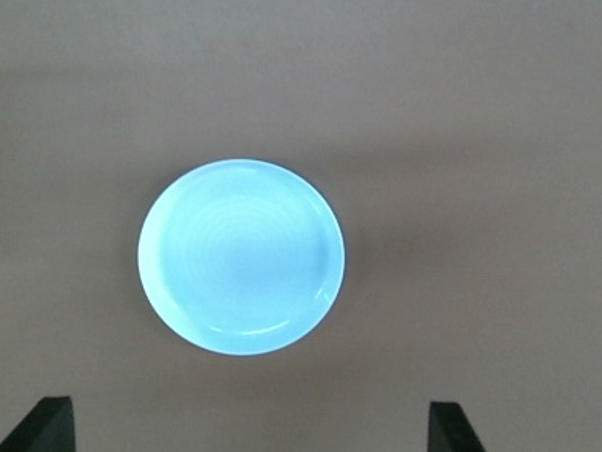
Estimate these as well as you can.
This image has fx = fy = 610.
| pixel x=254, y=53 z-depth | 51.2 cm |
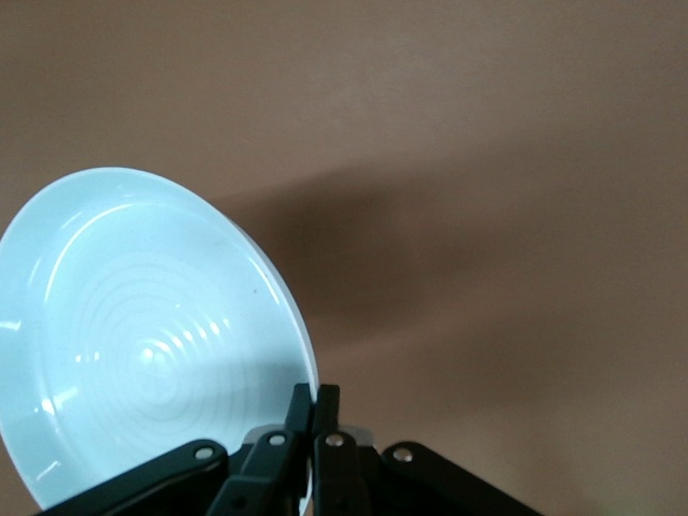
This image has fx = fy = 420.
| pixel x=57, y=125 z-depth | 49.8 cm |
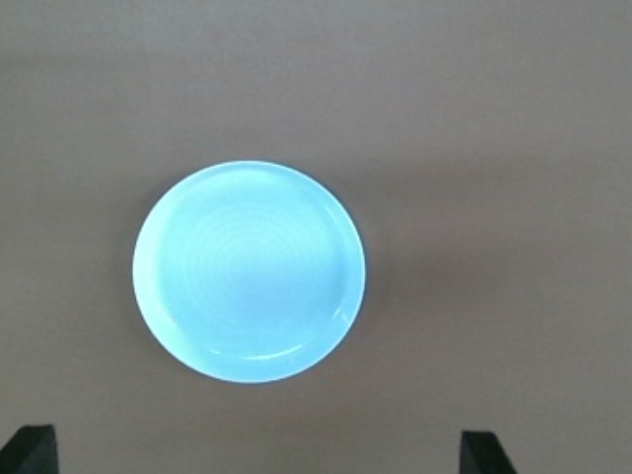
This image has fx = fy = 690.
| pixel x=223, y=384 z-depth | 58.5 cm |
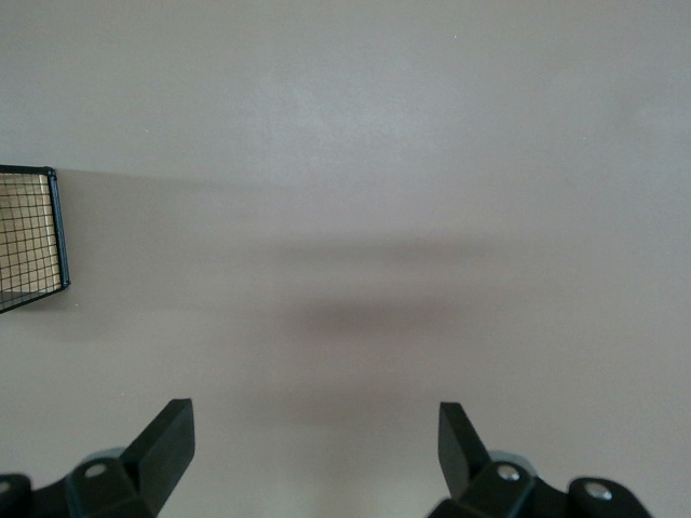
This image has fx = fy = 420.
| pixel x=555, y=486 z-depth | 59.5 cm |
